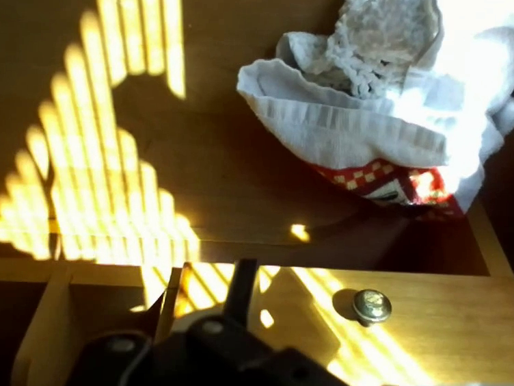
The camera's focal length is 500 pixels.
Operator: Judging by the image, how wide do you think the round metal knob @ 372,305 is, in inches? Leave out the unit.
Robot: 0.8
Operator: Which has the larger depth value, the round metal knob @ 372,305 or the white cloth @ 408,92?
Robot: white cloth
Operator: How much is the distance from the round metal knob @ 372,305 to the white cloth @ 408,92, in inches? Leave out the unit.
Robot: 5.7
